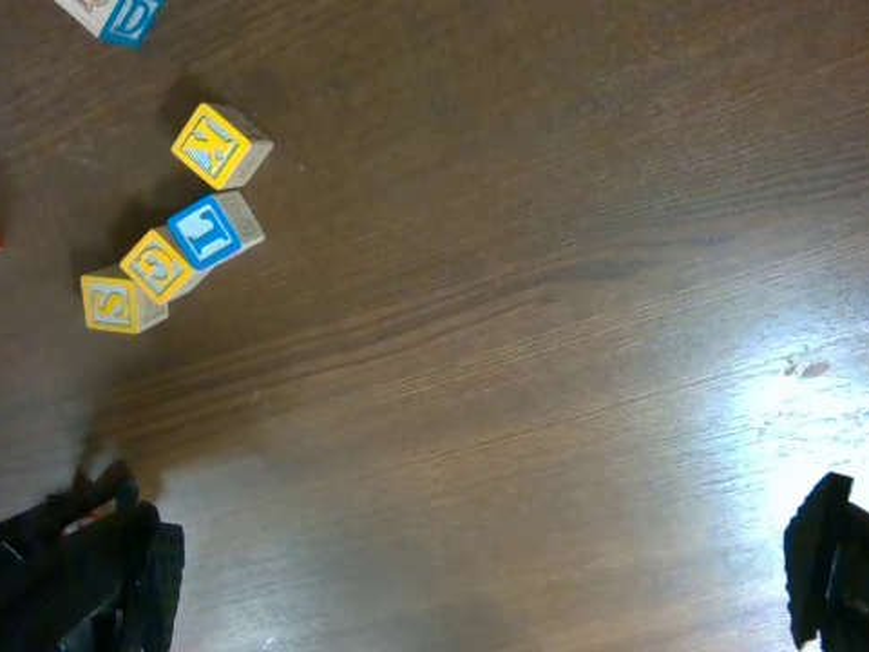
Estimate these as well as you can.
[INFO] side shift to align with the block at (120, 308): left 183 mm
[INFO] side shift to align with the yellow cube at (156, 265): left 158 mm
[INFO] the block at (120, 308) forward distance from tips along the gripper's axis: 218 mm
[INFO] forward gap from the gripper tips along the gripper's axis to the yellow cube at (156, 265): 219 mm
